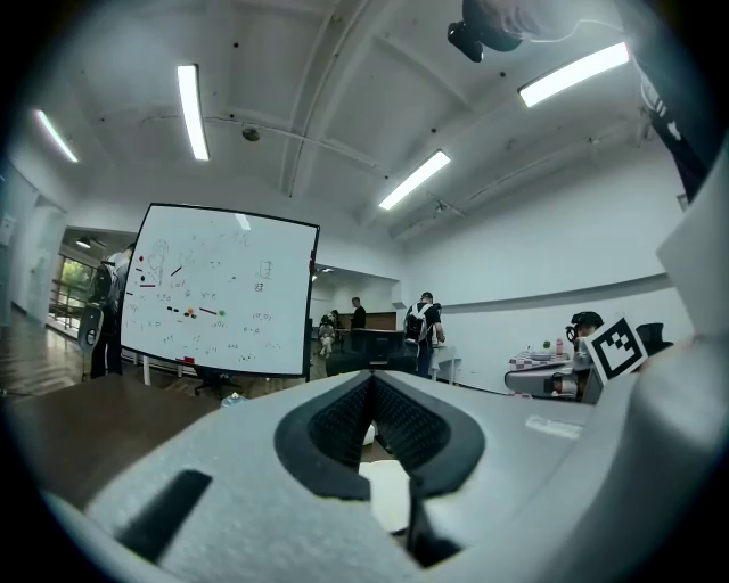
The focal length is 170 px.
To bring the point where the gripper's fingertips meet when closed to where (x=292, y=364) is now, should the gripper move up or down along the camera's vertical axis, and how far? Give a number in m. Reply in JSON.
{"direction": "down", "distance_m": 0.355}

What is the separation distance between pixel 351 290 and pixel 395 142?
173.61 inches

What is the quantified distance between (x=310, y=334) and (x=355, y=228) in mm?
3037

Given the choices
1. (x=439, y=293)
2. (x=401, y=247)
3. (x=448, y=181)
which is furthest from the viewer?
(x=401, y=247)

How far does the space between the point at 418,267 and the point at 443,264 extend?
2.074 ft

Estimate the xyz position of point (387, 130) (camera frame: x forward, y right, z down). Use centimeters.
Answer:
(173.2, 25.3, -203.8)

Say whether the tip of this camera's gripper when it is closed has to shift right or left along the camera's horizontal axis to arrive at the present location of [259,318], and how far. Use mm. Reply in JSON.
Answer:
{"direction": "left", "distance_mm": 575}

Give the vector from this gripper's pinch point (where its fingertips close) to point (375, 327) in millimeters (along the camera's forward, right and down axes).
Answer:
(4690, 199, 1045)

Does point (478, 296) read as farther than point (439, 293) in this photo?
No

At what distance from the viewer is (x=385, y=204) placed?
2350 millimetres

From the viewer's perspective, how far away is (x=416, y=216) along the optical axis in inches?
128.69

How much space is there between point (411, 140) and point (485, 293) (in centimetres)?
244.4

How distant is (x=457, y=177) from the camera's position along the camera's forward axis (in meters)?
2.20

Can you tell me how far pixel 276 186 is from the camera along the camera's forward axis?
2.77 meters

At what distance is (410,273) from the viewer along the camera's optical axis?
3.78 meters

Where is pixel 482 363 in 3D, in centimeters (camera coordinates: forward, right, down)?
(225.3, 177.1, 116.6)

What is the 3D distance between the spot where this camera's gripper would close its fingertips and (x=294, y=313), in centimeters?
87.7

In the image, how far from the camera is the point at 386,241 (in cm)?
386.2

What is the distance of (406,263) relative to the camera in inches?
155.35

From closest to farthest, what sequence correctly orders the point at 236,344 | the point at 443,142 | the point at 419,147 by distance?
1. the point at 236,344
2. the point at 443,142
3. the point at 419,147

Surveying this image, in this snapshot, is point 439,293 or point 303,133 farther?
point 439,293

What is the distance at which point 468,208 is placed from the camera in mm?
2654

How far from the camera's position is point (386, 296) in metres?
4.52

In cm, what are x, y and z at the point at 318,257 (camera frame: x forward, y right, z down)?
(306.2, -91.3, -57.0)

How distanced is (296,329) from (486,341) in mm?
2667

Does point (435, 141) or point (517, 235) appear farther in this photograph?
point (517, 235)

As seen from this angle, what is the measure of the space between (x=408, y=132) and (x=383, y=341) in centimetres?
248.5
